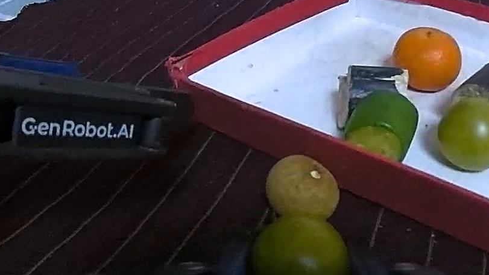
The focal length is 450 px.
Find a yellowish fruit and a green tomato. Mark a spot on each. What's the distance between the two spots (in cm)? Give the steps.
Yellowish fruit: pixel (301, 186), depth: about 17.4 cm
Green tomato: pixel (472, 137), depth: about 19.5 cm
Offset across the image: about 8.0 cm
Depth offset = 19.5 - 17.4 = 2.1 cm
Distance = sqrt(offset across the image^2 + depth offset^2) = sqrt(8.0^2 + 2.1^2) = 8.3 cm
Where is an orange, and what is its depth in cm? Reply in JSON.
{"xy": [425, 52], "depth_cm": 25.4}
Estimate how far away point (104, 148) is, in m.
0.127
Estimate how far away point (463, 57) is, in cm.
30.4
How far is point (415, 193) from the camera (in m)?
0.170
